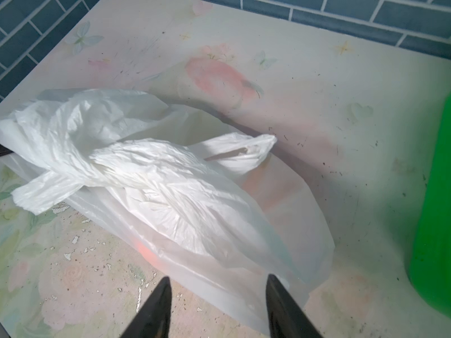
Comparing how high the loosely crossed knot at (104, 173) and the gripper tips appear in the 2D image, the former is higher.
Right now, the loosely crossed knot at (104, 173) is 11.5cm from the gripper tips.
